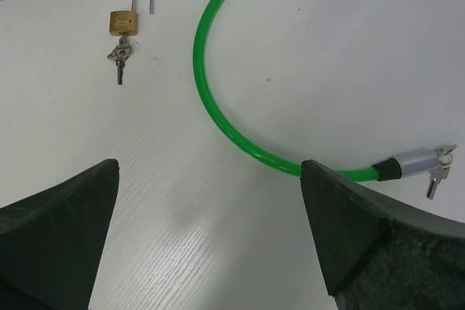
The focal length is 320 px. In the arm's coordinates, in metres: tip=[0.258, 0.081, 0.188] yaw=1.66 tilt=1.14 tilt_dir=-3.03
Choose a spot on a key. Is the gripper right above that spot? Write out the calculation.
Key: pixel (439, 173)
Going straight down, the gripper lands at: (219, 192)
Offset right in the picture ≈ 0.219 m
Offset up in the picture ≈ 0.017 m
Picture right, in the arm's axes = (cos(yaw), sin(yaw)) = (cos(1.66), sin(1.66)) = (-0.089, 0.996)
Picture up, in the arm's axes = (-sin(yaw), cos(yaw)) = (-0.996, -0.089)
Move = offset right × picture right + offset up × picture up = 0.219 × (-0.089, 0.996) + 0.017 × (-0.996, -0.089) = (-0.036, 0.217) m
New position = tip + move = (0.258, 0.081) + (-0.036, 0.217) = (0.222, 0.298) m
Distance to move = √((-0.036)² + 0.217²) = 0.220 m
Lined up (within 0.02 m)? 0.220 ≥ 0.02, so no
